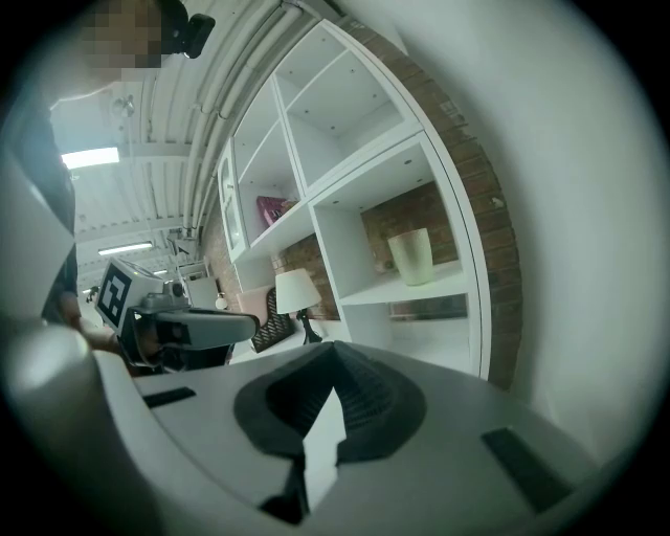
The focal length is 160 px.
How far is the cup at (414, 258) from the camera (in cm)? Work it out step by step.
Actual size ≈ 7.1 cm
Endpoints: (394, 264), (432, 253)
Size in pixels = √((432 - 394)² + (264 - 253)²) = 40 px
Distance from the camera = focal length · actual size / size in pixels = 160 · 7.1 / 40 = 28.4 cm
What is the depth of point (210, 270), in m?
2.720
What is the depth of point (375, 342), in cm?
42.8
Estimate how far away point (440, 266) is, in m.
0.376
